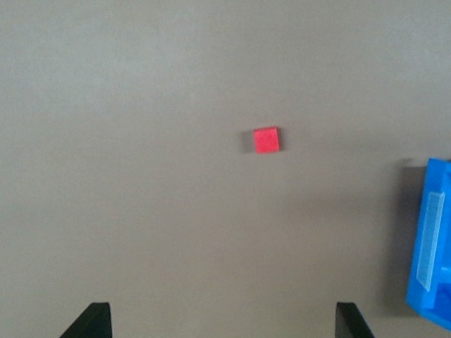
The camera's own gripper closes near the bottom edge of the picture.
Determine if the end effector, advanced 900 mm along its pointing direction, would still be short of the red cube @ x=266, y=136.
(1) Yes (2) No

2

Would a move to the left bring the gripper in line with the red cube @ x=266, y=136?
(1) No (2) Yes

1

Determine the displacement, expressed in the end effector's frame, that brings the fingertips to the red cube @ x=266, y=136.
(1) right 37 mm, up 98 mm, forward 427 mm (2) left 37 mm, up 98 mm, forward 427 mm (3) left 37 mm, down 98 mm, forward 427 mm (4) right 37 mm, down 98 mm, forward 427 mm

1

